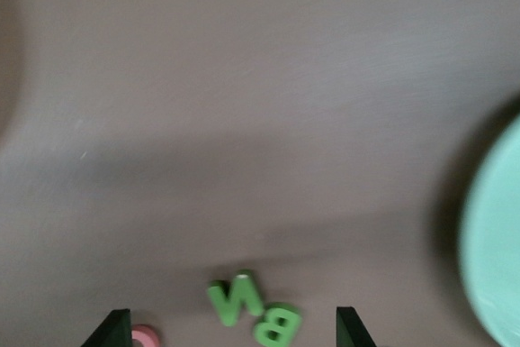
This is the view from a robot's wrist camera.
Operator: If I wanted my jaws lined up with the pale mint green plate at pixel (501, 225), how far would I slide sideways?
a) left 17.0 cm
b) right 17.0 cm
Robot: b
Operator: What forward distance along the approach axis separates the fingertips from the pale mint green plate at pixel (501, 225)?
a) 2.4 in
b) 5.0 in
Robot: a
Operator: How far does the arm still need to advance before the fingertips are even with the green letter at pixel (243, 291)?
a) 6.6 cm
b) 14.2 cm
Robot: a
